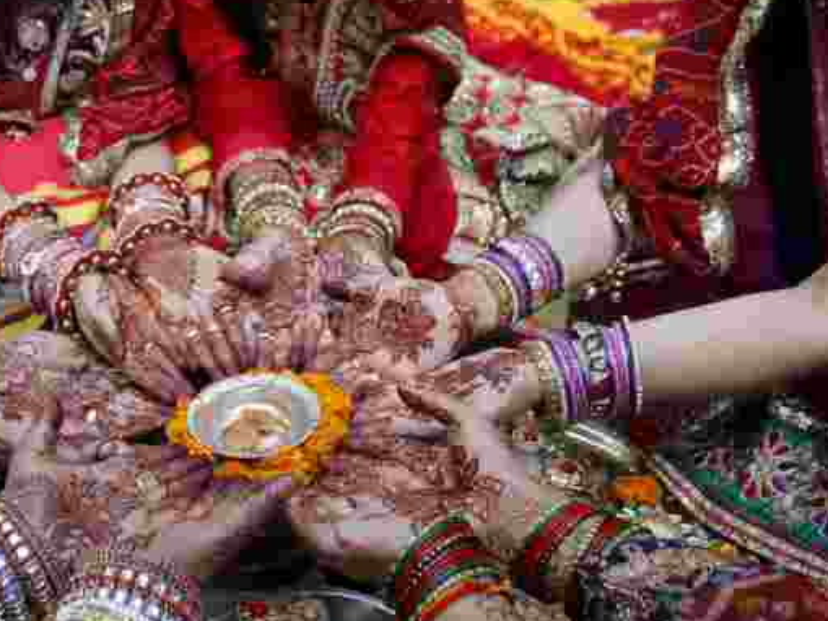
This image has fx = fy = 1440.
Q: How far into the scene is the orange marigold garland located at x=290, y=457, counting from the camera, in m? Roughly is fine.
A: approx. 0.82 m
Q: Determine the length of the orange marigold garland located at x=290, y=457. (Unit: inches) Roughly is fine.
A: approx. 4 in
